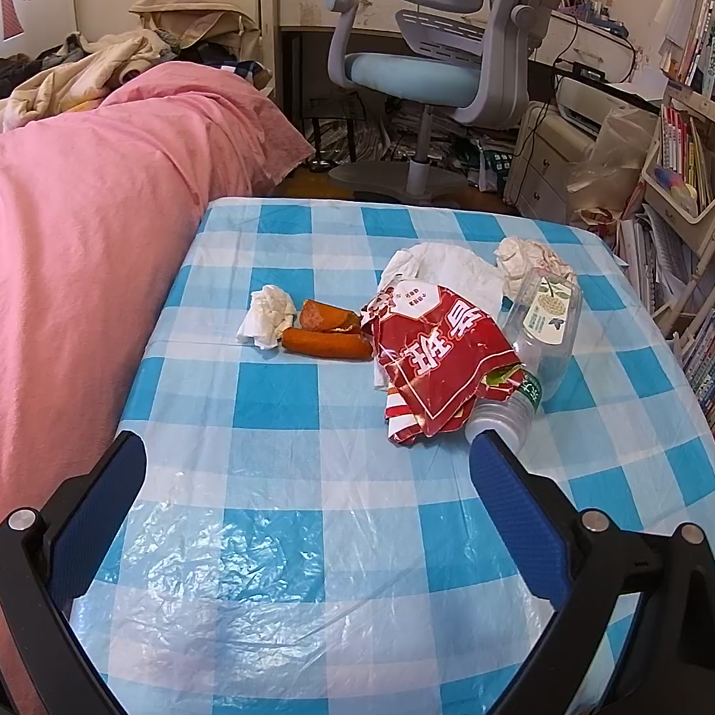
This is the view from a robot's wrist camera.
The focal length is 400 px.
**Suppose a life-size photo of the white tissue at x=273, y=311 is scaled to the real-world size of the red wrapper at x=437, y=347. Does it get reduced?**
no

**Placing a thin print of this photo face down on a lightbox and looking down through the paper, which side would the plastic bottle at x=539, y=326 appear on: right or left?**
left

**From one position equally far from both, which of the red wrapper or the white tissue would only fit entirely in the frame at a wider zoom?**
the red wrapper

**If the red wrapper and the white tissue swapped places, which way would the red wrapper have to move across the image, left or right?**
left

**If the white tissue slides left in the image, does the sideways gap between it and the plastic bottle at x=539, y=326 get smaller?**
no

